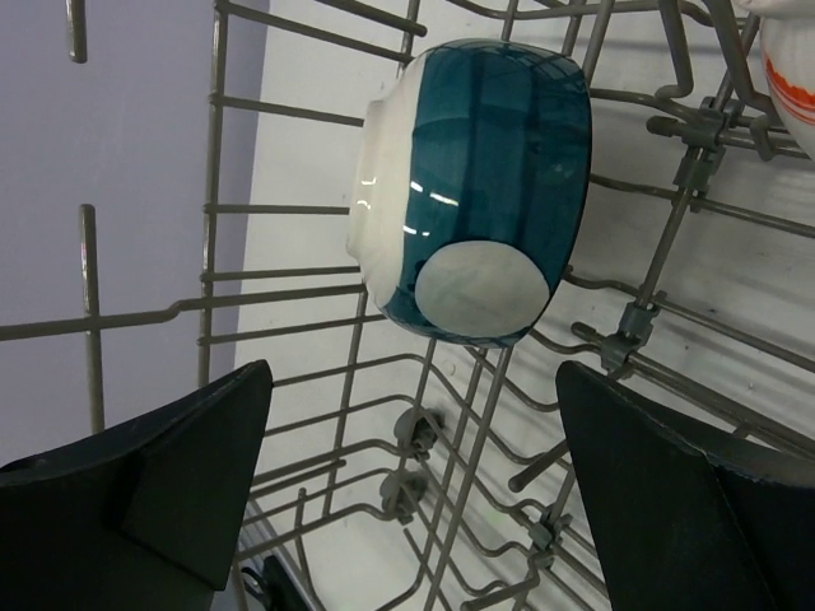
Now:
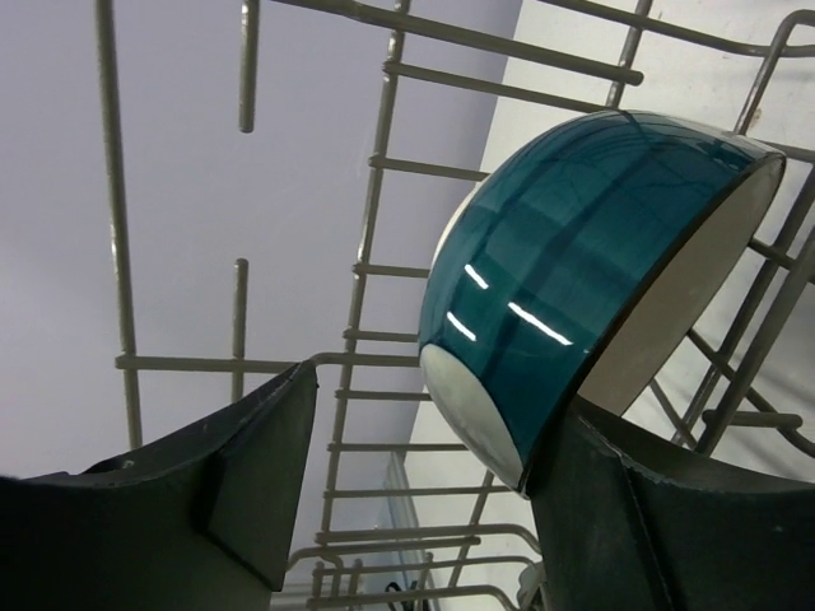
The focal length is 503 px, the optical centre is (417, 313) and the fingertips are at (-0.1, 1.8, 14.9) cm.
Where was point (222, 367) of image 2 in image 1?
[77, 327]
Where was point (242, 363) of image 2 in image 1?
[98, 320]
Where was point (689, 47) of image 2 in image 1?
[450, 10]
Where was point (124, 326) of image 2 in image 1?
out of view
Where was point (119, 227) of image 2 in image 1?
out of view
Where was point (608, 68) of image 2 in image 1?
[401, 20]
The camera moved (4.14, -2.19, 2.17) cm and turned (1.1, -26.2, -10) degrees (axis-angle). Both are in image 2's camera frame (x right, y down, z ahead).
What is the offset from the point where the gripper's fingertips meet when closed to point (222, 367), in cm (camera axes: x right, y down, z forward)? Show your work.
Same point in image 1: (77, 327)
Lens distortion: small
Corrected for the turn = (77, 327) rotated by (-1.1, 26.2, 10) degrees = (348, 302)
Shift in x = 348 - 222 = 126 px
Pixels from centre = 348 - 417 = -69 px
Depth = (focal length × move right - pixels from centre × move ahead) / shift = (503 × 4.14 - (-69) × 2.17) / 126 = (2082.42 - (-149.73)) / 126 = 2232.15 / 126 = 17.7 cm
Right of the camera = (x - centre x) × depth / focal length = (222 - 417) × 17.7 / 503 = -6.9 cm
Down from the camera = (y - centre y) × depth / focal length = (367 - 313) × 17.7 / 503 = 1.9 cm
Offset = (right, down, depth) - fingertips = (-6.9, 1.9, 17.7) - (-0.1, 1.8, 14.9) = (-6.8, 0.1, 2.8) cm
Would the fingertips close on that exact spot? no
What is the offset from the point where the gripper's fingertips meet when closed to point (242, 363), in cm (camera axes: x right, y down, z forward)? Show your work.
Same point in image 1: (98, 320)
Lens distortion: small
Corrected for the turn = (98, 320) rotated by (-1.1, 26.2, 10) degrees = (364, 299)
Shift in x = 364 - 242 = 122 px
Pixels from centre = 364 - 417 = -53 px
Depth = (focal length × move right - pixels from centre × move ahead) / shift = (503 × 4.14 - (-53) × 2.17) / 122 = (2082.42 - (-115.01)) / 122 = 2197.43 / 122 = 18.0 cm
Right of the camera = (x - centre x) × depth / focal length = (242 - 417) × 18.0 / 503 = -6.3 cm
Down from the camera = (y - centre y) × depth / focal length = (363 - 313) × 18.0 / 503 = 1.8 cm
Offset = (right, down, depth) - fingertips = (-6.3, 1.8, 18.0) - (-0.1, 1.8, 14.9) = (-6.2, 0.0, 3.1) cm
Would the fingertips close on that exact spot? no
